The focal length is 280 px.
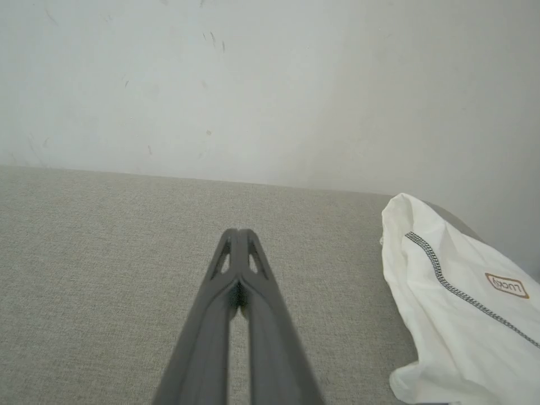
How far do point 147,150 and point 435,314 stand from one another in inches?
20.89

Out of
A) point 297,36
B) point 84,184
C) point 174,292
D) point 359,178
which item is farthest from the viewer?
point 359,178

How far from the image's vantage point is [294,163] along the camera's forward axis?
1.874 feet

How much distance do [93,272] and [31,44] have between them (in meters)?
0.466

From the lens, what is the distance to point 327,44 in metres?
0.456

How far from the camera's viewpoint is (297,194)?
43.5 centimetres

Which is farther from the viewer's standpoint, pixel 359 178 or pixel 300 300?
pixel 359 178

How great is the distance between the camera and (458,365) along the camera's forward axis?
0.186 m

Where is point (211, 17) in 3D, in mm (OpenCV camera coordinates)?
(-92, -293, 426)

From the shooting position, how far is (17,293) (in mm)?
207

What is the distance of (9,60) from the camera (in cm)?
43.9

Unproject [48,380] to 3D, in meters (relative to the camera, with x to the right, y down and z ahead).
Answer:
(-0.147, 0.119, 0.166)

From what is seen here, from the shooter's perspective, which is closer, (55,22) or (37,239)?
(37,239)

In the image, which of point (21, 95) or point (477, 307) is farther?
point (21, 95)

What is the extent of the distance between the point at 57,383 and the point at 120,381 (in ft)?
0.135

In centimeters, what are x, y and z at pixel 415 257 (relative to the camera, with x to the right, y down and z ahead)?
(13.7, 5.2, 27.7)

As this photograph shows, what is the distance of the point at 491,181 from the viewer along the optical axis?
610 mm

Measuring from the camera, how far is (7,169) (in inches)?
15.65

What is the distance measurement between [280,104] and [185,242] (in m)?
0.328

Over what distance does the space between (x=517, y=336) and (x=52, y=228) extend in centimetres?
43.7

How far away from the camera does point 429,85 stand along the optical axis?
0.499m

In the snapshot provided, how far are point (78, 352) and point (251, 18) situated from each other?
1.578ft

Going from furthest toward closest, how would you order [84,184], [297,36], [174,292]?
[297,36] → [84,184] → [174,292]
